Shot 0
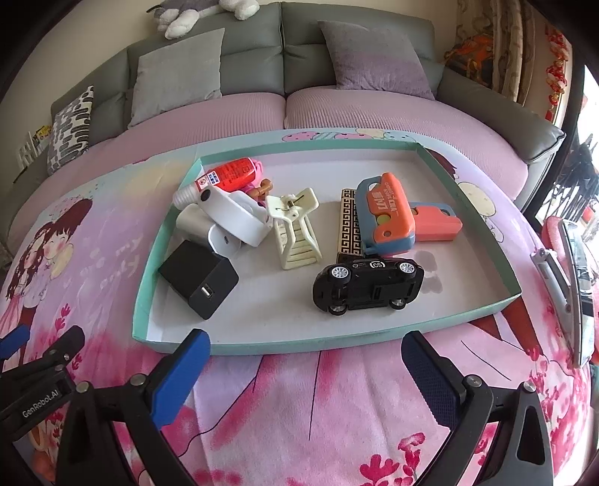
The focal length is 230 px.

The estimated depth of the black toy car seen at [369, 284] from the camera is 13.9 cm.
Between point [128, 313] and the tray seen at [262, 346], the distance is 13.6 cm.
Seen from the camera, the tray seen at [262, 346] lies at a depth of 12.4 cm.
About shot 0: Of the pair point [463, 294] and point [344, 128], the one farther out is point [344, 128].
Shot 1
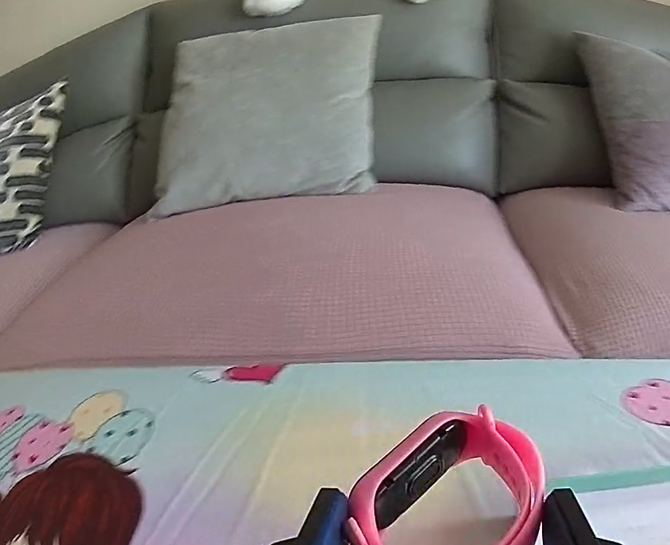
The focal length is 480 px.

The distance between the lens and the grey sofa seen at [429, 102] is 89.0 cm.
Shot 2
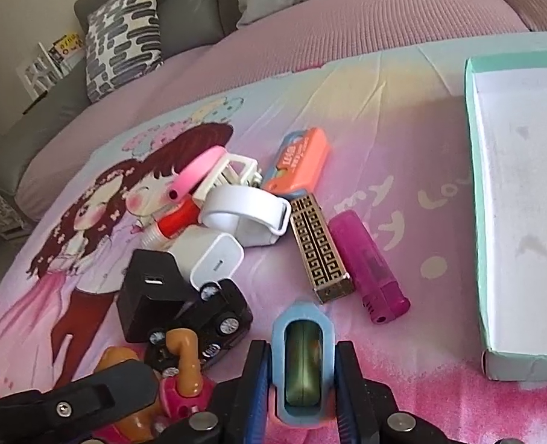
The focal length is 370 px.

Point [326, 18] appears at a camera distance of 58.8 cm.
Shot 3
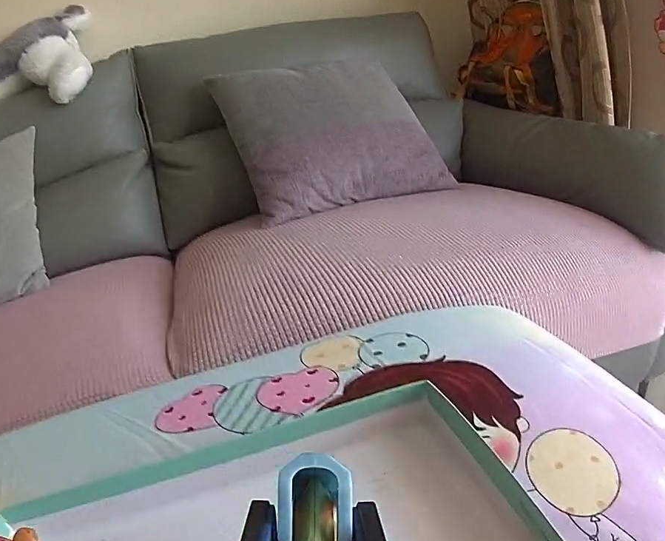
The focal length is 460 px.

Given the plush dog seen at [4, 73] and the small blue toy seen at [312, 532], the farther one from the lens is the plush dog.
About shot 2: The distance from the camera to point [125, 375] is 11.9 cm.
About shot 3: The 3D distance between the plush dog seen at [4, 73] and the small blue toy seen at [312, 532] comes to 123.4 cm.
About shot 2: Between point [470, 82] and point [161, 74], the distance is 94.3 cm.
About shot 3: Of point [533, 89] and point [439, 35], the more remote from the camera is point [439, 35].
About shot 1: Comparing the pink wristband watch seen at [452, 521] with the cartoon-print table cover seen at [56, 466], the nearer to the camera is the pink wristband watch.
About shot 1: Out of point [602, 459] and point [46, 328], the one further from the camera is point [46, 328].
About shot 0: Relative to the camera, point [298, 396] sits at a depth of 12.3 cm.
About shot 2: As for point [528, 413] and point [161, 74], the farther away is point [161, 74].
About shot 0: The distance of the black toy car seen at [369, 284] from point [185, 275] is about 12.2 cm.
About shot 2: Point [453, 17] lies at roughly 41.8 cm from the camera.
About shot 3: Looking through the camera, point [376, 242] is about 62.4 cm away.
